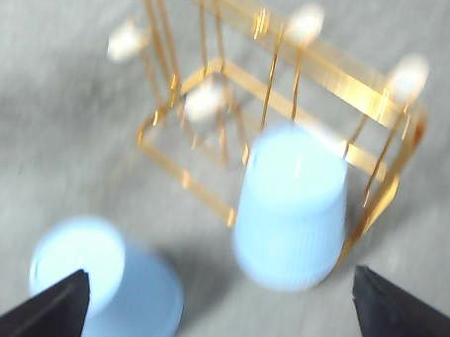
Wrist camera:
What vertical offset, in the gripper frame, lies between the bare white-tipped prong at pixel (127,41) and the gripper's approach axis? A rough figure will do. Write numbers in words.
Up by forty-seven millimetres
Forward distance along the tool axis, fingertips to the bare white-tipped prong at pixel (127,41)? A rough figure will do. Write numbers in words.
Two hundred fifteen millimetres
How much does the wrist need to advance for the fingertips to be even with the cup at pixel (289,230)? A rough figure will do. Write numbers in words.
One hundred twenty millimetres
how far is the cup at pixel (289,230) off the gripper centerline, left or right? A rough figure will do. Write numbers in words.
Right by thirty-eight millimetres
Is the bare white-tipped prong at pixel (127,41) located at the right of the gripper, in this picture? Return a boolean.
False
